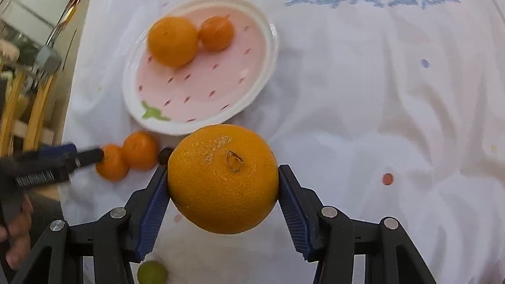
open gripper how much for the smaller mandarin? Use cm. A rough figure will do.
Somewhere near 4 cm.
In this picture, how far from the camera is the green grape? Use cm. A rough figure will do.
Estimated at 16 cm.
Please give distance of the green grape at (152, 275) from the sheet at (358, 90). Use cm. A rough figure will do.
Roughly 27 cm.
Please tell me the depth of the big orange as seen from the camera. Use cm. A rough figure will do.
Roughly 23 cm from the viewpoint.
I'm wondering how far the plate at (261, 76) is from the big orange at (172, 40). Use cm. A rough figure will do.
Estimated: 11 cm.
